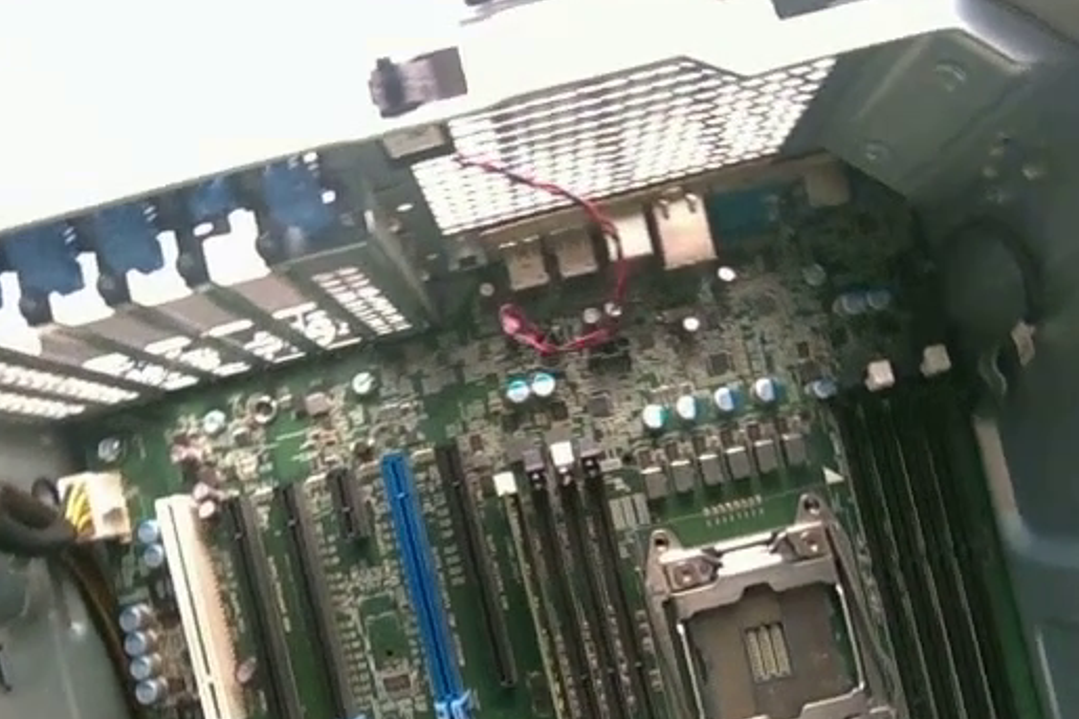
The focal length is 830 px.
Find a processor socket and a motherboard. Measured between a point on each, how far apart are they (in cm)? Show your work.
Processor socket: pixel (769, 657), depth ≈ 29.9 cm
Motherboard: pixel (457, 583), depth ≈ 30.6 cm
Difference in the image plane ≈ 11.7 cm
Depth difference = 30.6 - 29.9 = 0.7 cm
Distance = sqrt(difference in the image plane^2 + depth difference^2) = sqrt(11.7^2 + 0.7^2) = 11.7 cm
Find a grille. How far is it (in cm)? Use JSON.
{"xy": [610, 137], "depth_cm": 22.4}
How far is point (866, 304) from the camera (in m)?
0.297
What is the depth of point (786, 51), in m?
0.170
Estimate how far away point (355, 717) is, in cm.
30.3
